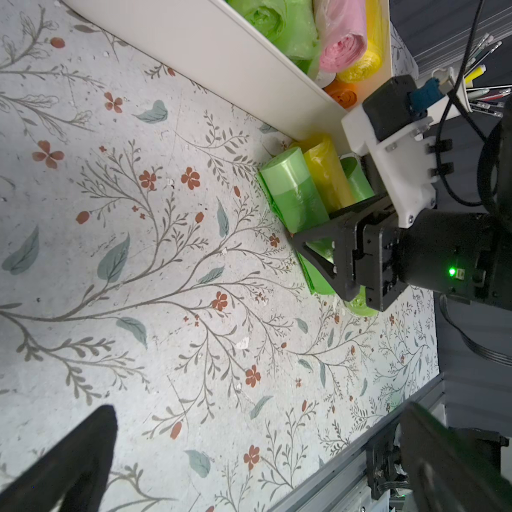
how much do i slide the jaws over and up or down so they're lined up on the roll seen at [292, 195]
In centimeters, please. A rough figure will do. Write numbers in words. right: three centimetres, up: one centimetre
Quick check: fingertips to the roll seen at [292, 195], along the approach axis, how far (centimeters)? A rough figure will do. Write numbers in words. twenty centimetres
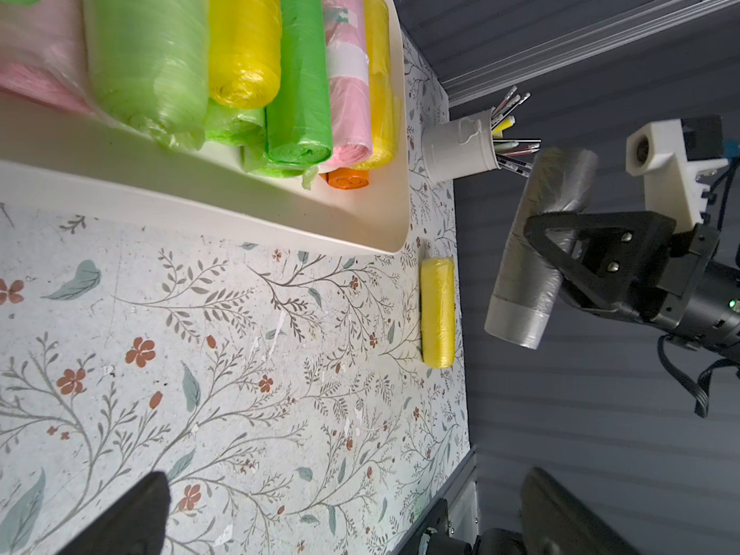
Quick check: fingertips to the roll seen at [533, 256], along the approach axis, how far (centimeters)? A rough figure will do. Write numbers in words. eighteen centimetres
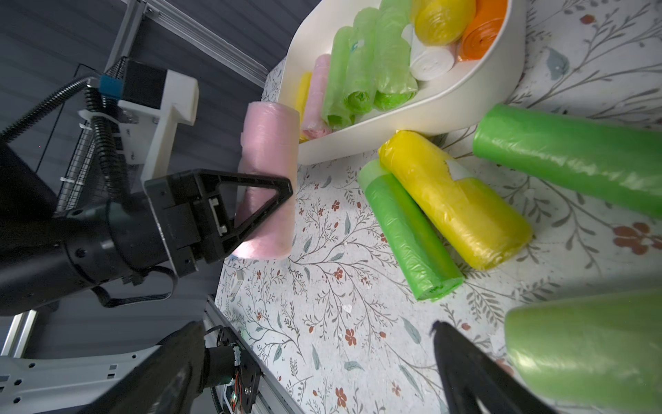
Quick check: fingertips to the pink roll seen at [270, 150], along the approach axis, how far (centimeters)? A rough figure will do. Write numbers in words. fourteen centimetres
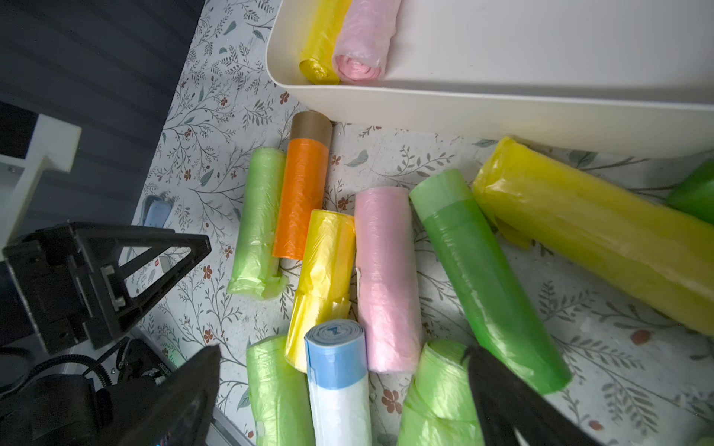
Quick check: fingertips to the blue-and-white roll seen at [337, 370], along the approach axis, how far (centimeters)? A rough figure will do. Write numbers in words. five centimetres
